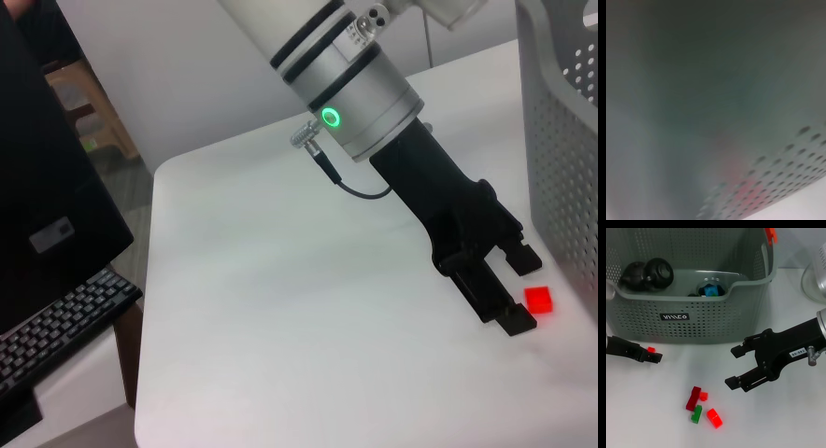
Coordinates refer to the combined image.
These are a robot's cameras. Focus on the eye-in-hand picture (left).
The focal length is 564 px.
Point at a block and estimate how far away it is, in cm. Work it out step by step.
Location: (537, 300)
Endpoints: (537, 286), (540, 314)
Size in pixels = √((540 − 537)² + (314 − 286)²) = 28 px
Actual size ≈ 1.8 cm
Distance = focal length × actual size ÷ size in pixels = 564 × 1.8 ÷ 28 = 36.3 cm
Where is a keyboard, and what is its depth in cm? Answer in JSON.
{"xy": [55, 327], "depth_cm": 79.4}
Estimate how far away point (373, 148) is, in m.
0.334
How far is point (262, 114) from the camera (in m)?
0.715
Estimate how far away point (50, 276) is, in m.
0.704
